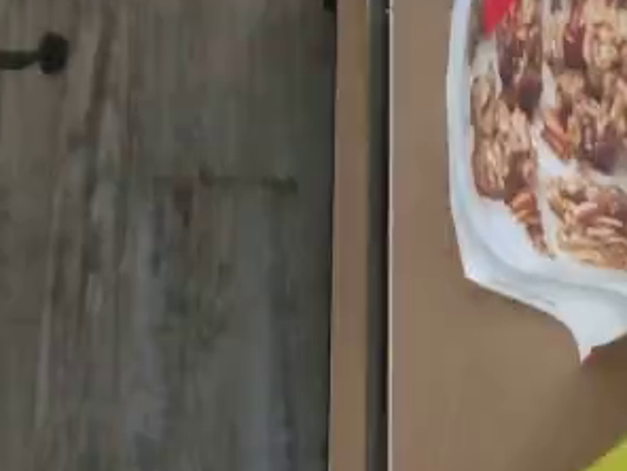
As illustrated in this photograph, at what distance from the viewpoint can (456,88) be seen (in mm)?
299

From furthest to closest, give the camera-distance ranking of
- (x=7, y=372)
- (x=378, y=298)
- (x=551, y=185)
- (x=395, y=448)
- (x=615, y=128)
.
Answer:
(x=7, y=372) → (x=378, y=298) → (x=395, y=448) → (x=551, y=185) → (x=615, y=128)

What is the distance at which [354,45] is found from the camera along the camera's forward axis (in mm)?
1086

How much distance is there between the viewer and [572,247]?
10.24 inches

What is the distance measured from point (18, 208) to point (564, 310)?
2.837 ft

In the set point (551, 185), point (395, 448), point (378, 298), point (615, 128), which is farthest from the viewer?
point (378, 298)

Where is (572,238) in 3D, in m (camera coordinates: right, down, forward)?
(0.053, 0.000, 0.258)

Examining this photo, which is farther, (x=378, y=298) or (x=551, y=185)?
(x=378, y=298)

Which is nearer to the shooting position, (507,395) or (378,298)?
(507,395)

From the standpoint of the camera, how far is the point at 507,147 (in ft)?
0.872

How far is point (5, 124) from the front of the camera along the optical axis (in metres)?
1.133

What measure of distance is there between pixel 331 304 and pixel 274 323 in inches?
1.98

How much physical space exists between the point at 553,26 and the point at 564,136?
0.068ft

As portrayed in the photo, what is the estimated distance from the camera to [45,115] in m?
1.138

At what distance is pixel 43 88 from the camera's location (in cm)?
114.8

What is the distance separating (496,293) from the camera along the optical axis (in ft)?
0.995

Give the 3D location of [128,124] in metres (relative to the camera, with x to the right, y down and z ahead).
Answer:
(-0.157, -0.094, 1.136)

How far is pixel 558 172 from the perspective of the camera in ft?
0.818

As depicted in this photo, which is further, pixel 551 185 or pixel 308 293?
pixel 308 293

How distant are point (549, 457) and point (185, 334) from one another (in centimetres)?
79.0

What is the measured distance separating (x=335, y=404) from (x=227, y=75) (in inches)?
13.40

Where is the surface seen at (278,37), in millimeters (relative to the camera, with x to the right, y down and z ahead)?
(-30, -176, 1175)

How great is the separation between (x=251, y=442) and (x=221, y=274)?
5.76 inches
